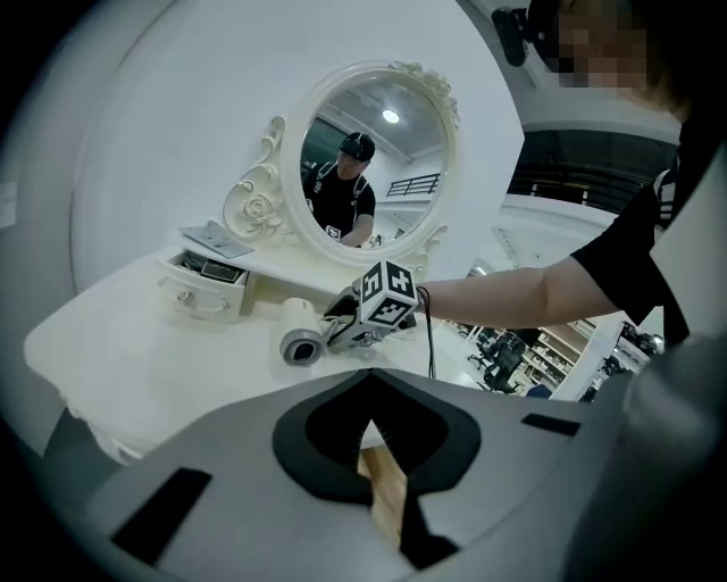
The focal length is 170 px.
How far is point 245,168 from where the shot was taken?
0.315 meters

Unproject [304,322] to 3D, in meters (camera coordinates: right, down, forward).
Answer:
(-0.099, 0.056, 0.267)

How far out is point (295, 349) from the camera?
24.6cm

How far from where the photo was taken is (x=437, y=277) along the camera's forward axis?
0.692 meters

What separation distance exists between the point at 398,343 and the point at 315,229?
0.423 meters

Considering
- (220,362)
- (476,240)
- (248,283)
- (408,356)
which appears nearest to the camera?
(220,362)

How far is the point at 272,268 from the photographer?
0.342 m

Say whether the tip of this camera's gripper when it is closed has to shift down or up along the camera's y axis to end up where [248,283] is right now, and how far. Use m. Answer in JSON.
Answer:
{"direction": "up", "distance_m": 0.063}

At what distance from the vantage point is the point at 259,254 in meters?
0.376

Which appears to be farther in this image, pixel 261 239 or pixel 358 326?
pixel 261 239

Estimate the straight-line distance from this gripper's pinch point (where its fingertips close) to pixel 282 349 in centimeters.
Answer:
19.5

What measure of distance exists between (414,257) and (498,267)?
4.667 meters

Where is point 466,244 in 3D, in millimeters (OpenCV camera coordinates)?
(448, -192, 690)

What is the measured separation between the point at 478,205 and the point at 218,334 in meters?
0.933

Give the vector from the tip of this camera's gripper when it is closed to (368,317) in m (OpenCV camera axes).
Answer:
(-0.004, -0.010, 0.135)

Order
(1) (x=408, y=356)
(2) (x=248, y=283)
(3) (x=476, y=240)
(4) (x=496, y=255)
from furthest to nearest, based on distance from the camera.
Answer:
(4) (x=496, y=255)
(3) (x=476, y=240)
(1) (x=408, y=356)
(2) (x=248, y=283)

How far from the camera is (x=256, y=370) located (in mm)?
213

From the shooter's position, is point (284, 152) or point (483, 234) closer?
point (284, 152)

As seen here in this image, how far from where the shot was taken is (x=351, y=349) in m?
0.387

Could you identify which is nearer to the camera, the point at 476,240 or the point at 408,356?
the point at 408,356

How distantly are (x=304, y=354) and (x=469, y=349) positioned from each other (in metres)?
5.104

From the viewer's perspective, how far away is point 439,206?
55.0 cm

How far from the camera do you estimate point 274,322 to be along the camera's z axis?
33.3 centimetres

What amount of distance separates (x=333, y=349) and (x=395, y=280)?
21.1 cm

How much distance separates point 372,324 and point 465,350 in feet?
15.641

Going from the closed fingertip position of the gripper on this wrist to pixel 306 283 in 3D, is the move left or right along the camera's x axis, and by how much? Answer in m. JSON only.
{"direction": "left", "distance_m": 0.143}

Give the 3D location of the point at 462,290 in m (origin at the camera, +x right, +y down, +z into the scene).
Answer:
(0.158, 0.004, 0.257)
